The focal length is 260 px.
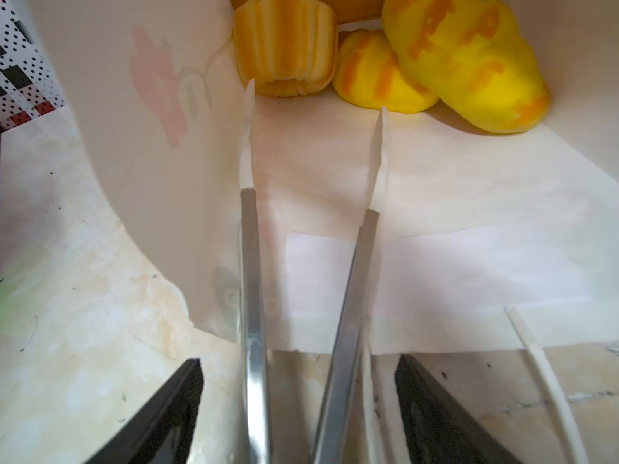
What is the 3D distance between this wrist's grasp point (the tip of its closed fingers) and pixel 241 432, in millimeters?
42

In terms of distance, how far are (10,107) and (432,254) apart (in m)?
0.514

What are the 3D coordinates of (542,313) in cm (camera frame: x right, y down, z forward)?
(10.7, 3.5, 12.6)

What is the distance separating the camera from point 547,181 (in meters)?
0.167

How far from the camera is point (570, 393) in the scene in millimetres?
110

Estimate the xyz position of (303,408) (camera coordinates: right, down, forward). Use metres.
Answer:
(-0.003, 0.071, 0.114)

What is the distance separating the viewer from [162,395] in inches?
2.83

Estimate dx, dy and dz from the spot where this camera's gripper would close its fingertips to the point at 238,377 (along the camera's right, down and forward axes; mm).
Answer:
(-28, 15, 27)

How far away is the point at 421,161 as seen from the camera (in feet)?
0.626

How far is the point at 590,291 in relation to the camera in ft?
0.424

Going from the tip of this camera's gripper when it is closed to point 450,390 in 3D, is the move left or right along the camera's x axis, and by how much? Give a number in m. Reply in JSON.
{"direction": "right", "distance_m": 0.065}

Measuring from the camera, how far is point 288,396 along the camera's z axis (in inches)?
4.59

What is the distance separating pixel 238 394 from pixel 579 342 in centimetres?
15.1

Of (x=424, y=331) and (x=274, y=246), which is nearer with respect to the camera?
(x=424, y=331)

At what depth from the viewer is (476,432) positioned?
0.066 metres

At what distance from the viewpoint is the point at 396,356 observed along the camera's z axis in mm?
122

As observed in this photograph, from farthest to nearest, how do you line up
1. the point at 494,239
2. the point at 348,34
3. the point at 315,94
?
1. the point at 315,94
2. the point at 348,34
3. the point at 494,239

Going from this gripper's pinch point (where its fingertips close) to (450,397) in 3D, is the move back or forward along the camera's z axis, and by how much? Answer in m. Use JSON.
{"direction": "back", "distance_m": 0.018}

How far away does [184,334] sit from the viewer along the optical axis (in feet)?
0.445

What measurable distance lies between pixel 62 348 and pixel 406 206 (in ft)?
0.697

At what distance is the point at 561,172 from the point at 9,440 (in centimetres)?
32.7

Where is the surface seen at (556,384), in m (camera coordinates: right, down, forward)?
(0.100, 0.058, 0.112)

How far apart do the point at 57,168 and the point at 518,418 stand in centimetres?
36.6

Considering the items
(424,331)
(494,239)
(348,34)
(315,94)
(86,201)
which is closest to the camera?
(424,331)

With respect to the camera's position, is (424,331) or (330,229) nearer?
(424,331)

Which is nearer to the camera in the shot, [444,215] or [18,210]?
[444,215]

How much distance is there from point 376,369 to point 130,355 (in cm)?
12.4
